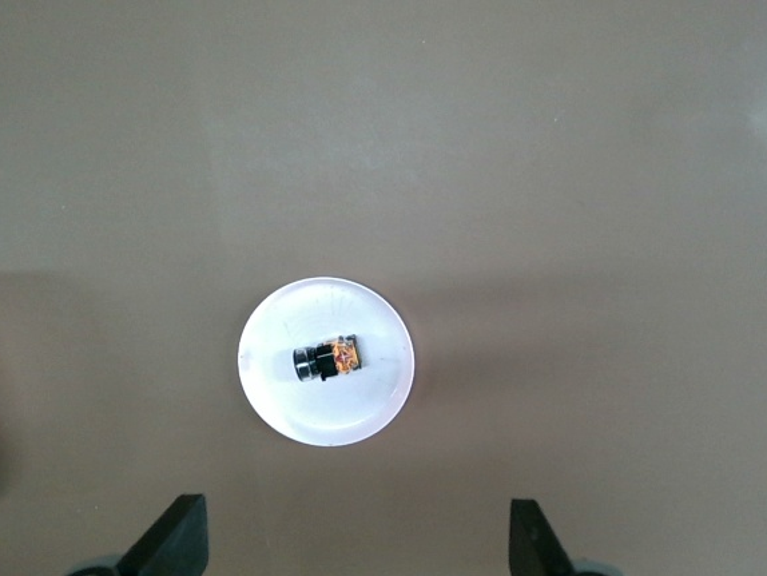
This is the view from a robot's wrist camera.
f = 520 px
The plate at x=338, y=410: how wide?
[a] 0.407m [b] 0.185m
[b] 0.185m
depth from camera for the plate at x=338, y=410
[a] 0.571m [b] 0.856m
[a] 0.571m
